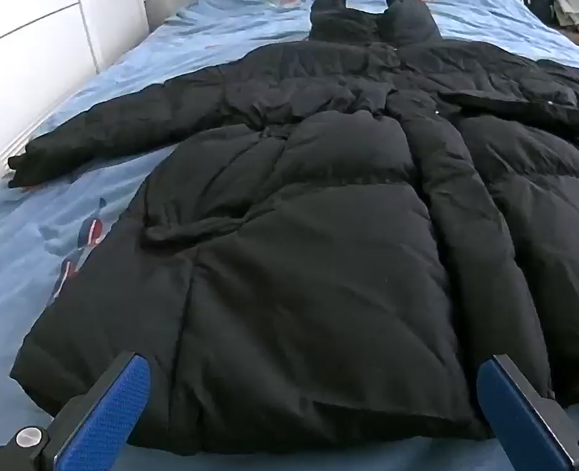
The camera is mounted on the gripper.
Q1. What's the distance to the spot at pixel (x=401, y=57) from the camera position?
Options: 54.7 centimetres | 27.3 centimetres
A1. 54.7 centimetres

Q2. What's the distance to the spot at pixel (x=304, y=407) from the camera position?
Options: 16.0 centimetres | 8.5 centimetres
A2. 16.0 centimetres

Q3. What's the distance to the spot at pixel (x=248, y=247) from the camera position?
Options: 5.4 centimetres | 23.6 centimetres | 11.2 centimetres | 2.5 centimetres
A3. 23.6 centimetres

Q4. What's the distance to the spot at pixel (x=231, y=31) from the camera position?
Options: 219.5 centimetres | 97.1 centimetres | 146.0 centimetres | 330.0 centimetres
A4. 97.1 centimetres

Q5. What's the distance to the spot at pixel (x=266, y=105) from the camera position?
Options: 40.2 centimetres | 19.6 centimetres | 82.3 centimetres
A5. 40.2 centimetres

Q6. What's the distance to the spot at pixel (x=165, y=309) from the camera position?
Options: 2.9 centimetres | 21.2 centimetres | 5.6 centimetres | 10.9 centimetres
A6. 21.2 centimetres

